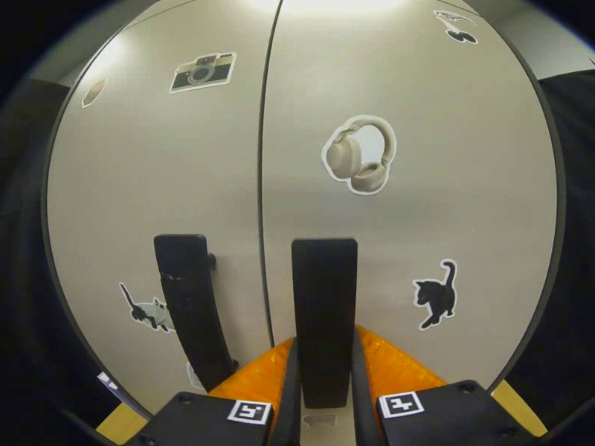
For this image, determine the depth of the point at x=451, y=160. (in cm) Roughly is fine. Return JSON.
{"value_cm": 13}
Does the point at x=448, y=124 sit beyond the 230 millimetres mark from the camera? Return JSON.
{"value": false}
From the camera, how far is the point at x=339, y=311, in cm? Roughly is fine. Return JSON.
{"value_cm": 11}
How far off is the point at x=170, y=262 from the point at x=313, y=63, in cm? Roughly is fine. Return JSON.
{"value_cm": 17}
